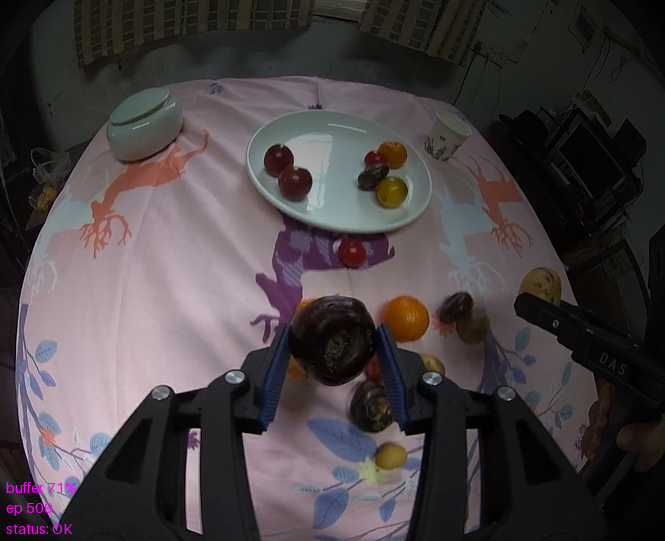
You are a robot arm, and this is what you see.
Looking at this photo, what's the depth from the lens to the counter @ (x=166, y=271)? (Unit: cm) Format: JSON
{"answer_cm": 23.0}
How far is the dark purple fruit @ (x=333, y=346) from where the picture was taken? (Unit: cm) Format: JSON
{"answer_cm": 10.8}
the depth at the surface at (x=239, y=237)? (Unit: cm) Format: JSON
{"answer_cm": 26.5}
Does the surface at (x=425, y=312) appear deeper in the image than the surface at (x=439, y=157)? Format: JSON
{"answer": false}
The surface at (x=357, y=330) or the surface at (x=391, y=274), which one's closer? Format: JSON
{"answer": "surface at (x=357, y=330)"}
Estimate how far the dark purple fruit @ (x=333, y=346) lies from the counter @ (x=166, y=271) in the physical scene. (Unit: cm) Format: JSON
{"answer_cm": 21.5}
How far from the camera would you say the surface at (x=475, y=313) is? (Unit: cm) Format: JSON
{"answer_cm": 25.0}
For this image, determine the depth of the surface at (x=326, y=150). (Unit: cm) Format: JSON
{"answer_cm": 35.9}
